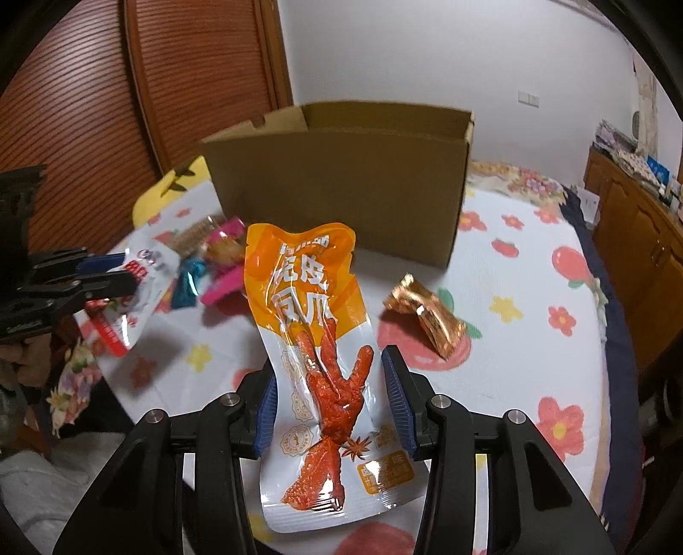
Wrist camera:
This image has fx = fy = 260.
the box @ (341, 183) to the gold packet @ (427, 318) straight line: 0.14 m
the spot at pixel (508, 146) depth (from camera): 1.48 m
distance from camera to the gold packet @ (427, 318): 0.18 m
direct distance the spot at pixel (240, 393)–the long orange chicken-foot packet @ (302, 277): 0.06 m
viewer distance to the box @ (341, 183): 0.22 m
